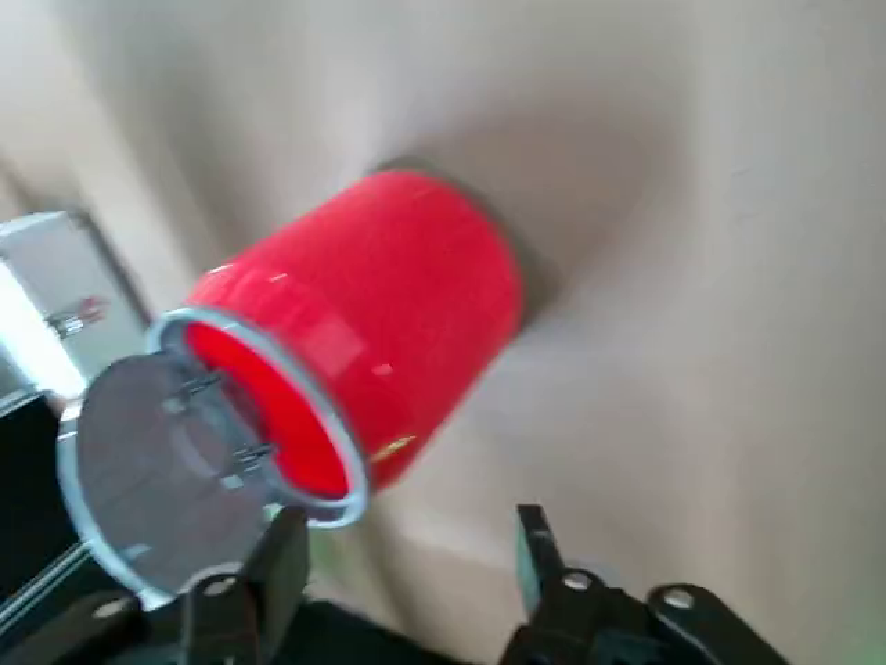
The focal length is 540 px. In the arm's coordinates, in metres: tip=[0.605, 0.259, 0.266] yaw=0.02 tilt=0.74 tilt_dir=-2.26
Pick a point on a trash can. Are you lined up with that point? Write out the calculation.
Trash can: pixel (402, 298)
Spot straight below the gripper: (643, 199)
Error right in the picture ≈ -0.097 m
Error up in the picture ≈ -0.029 m
Picture right, in the arm's axes = (cos(yaw), sin(yaw)) = (cos(0.02), sin(0.02)) = (1.000, 0.020)
Picture up, in the arm's axes = (-sin(yaw), cos(yaw)) = (-0.020, 1.000)
Move = error right × picture right + error up × picture up = -0.097 × (1.000, 0.020) + (-0.029) × (-0.020, 1.000) = (-0.096, -0.031) m
New position = tip + move = (0.605, 0.259) + (-0.096, -0.031) = (0.509, 0.228) m
Length of the move = √((-0.096)² + (-0.031)²) = 0.101 m
Lined up (within 0.02 m)? 0.101 ≥ 0.02, so no
